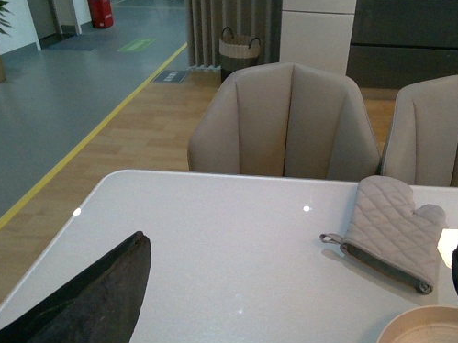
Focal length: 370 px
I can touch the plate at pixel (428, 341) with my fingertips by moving 0.190 metres right, 0.333 metres down and 0.201 metres forward.
